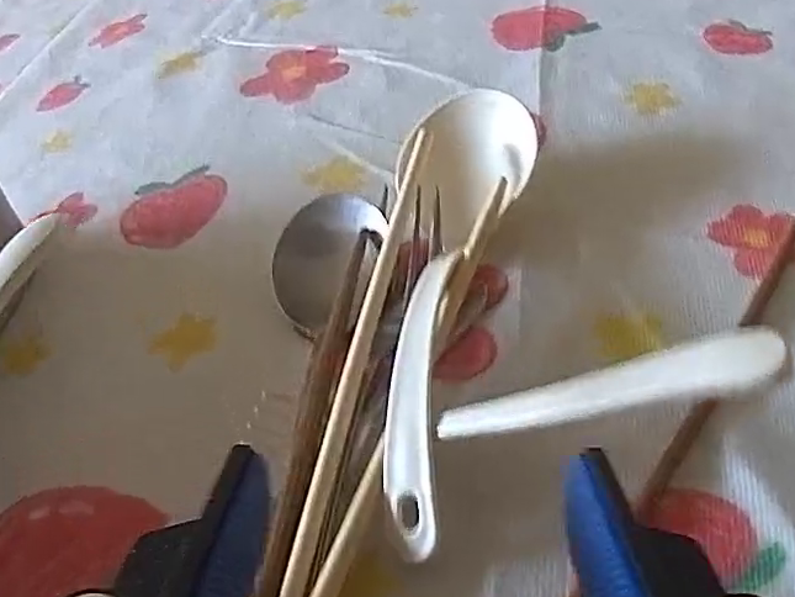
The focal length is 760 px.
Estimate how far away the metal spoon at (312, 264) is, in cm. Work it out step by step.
Real size ≈ 4.6 cm
Edge pixels: (281, 308), (360, 197)
Apparent size = √((360 - 281)² + (308 - 197)²) = 136 px
Depth = focal length × real size / apparent size = 760 × 4.6 / 136 = 25.7 cm
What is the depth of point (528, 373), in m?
0.220
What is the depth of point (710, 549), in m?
0.171
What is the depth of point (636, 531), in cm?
9.3
